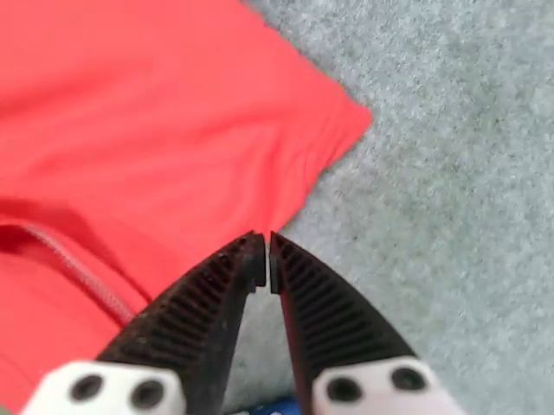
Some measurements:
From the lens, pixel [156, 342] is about 87 millimeters away.
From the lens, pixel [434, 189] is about 224 millimeters away.
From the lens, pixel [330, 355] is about 84 millimeters away.
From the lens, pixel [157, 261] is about 195 millimeters away.
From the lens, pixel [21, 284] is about 189 millimeters away.
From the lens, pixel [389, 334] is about 88 millimeters away.
